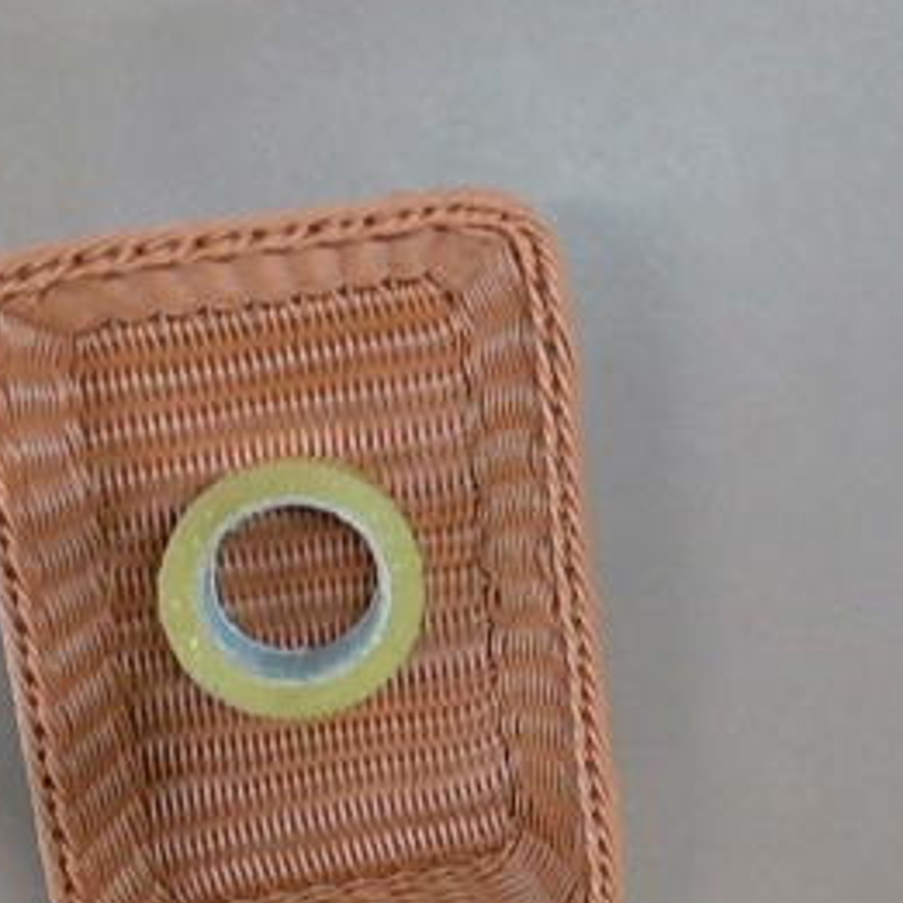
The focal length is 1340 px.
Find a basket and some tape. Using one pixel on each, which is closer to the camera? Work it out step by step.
Basket: pixel (409, 845), depth ≈ 63.8 cm
Tape: pixel (247, 672), depth ≈ 57.8 cm
Compare the depths: 57.8 < 63.8
Answer: tape
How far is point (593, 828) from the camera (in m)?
0.587
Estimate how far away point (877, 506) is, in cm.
61.5
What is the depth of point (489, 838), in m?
0.639
